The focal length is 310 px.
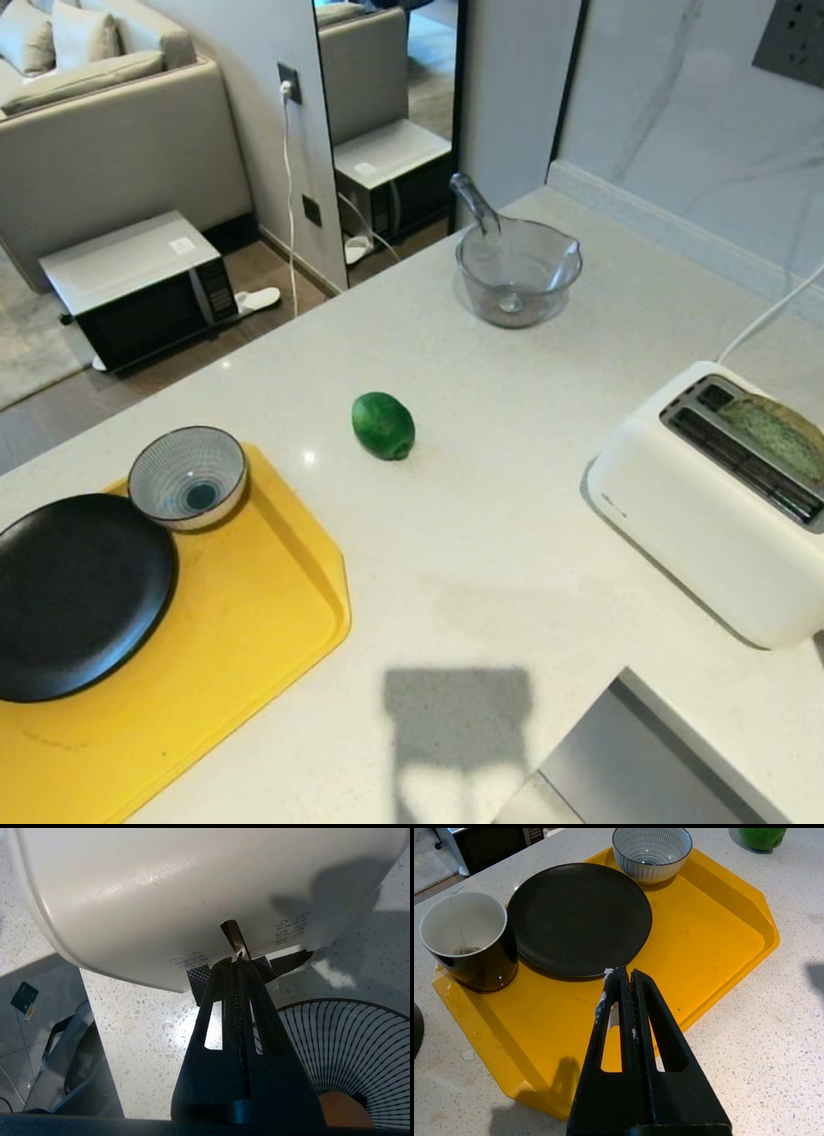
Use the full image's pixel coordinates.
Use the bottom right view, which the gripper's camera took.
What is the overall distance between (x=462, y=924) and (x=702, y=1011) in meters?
0.305

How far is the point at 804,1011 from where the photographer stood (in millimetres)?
397

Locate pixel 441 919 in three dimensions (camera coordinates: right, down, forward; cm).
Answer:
(-19.9, -6.9, 33.0)

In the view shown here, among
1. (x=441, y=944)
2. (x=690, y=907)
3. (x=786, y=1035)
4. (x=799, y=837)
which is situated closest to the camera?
(x=441, y=944)

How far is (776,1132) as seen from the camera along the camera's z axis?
1.056 ft

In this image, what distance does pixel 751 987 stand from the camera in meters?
0.411

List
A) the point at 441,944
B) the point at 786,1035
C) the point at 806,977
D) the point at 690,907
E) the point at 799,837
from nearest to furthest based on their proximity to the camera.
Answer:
the point at 441,944, the point at 786,1035, the point at 806,977, the point at 690,907, the point at 799,837

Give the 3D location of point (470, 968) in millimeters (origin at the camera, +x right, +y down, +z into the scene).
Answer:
(-155, -14, 310)

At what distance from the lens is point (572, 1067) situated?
34.1 centimetres

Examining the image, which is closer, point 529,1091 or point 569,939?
point 529,1091

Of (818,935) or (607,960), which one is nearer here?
(607,960)

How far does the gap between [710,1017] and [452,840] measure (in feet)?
5.616

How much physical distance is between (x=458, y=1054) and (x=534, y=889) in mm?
253

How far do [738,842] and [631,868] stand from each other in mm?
244

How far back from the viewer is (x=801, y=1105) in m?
0.338

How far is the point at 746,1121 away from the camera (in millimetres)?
325

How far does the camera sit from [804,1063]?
362 millimetres

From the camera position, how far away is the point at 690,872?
1.638 feet

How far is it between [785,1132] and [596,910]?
0.355 meters

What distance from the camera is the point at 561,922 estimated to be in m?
0.430

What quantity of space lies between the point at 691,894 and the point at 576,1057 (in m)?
0.313

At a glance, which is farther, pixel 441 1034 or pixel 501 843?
pixel 501 843

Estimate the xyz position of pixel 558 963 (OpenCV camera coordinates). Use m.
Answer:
(-0.079, -0.023, 0.395)
